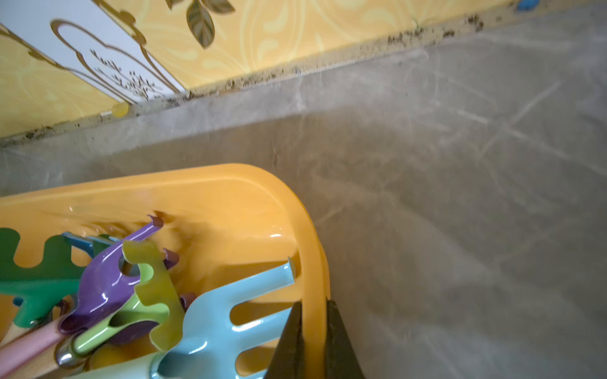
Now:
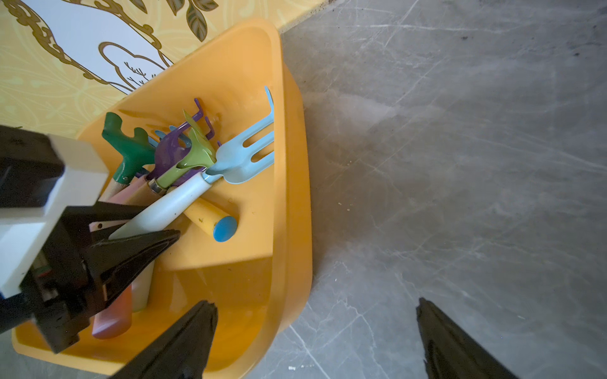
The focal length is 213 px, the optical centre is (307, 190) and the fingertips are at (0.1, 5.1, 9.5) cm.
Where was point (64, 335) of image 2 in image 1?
out of view
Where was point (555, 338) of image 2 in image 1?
out of view
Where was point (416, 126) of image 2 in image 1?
[529, 321]
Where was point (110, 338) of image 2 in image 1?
out of view
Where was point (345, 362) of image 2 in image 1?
out of view
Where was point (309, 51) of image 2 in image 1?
[357, 115]
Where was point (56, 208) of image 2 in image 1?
out of view
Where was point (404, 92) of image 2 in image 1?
[510, 248]
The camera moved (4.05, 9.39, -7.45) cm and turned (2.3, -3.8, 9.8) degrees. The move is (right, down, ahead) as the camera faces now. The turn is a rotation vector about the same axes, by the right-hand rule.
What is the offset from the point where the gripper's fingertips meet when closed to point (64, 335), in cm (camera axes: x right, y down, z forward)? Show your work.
In image 1: out of view, so can't triangulate
Estimated depth ≈ 15.7 cm
Right of the camera ≈ -17.9 cm
Down from the camera ≈ 10.0 cm
Offset = (right, down, depth) - fingertips = (-17.9, 10.0, 15.7) - (0.1, 5.1, 9.5) = (-18.0, 4.9, 6.2) cm
If I closed now, would that point be between the fingertips? no
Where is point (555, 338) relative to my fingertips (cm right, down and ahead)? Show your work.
In image 1: out of view, so can't triangulate
Estimated depth ≈ 11.2 cm
Right of the camera ≈ 13.1 cm
Down from the camera ≈ 7.3 cm
Offset = (right, down, depth) - fingertips = (13.1, 7.3, 11.2) - (0.1, 5.1, 9.5) = (13.0, 2.2, 1.7) cm
If I closed now, would that point be between the fingertips? no
